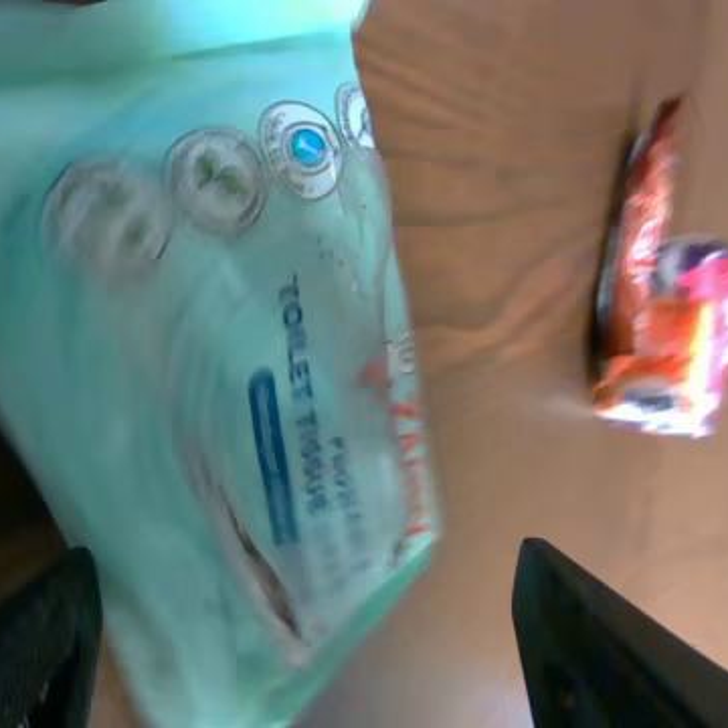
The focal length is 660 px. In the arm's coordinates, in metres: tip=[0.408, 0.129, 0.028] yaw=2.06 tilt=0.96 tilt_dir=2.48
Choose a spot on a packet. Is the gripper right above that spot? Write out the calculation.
Packet: pixel (676, 312)
Going straight down, the gripper lands at: (221, 576)
Error right in the image ≈ 0.359 m
Error up in the image ≈ 0.041 m
Image right, in the arm's axes = (cos(yaw), sin(yaw)) = (cos(2.06), sin(2.06)) = (-0.470, 0.883)
Image up, in the arm's axes = (-sin(yaw), cos(yaw)) = (-0.883, -0.470)
Move = error right · image right + error up · image up = 0.359 · (-0.470, 0.883) + 0.041 · (-0.883, -0.470) = (-0.205, 0.298) m
New position = tip + move = (0.408, 0.129) + (-0.205, 0.298) = (0.203, 0.427) m
Distance to move = √((-0.205)² + 0.298²) = 0.362 m
Lined up (within 0.02 m)? 0.362 ≥ 0.02, so no
